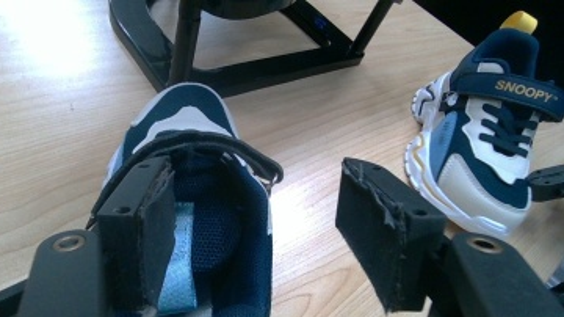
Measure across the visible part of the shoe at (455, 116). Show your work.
True size ≈ 11.6 cm
Opposite edges: (414, 100), (531, 145)
Size in the image = √((531 − 414)² + (145 − 100)²) = 125 px
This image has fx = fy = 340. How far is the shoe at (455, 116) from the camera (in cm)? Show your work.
Distance = focal length × true size / size in the image = 340 × 11.6 / 125 = 31.6 cm
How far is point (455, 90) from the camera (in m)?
0.321
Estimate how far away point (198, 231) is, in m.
0.164
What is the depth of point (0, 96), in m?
0.249
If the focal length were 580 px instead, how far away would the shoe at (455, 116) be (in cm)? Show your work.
Distance = focal length × true size / size in the image = 580 × 11.6 / 125 = 53.8 cm
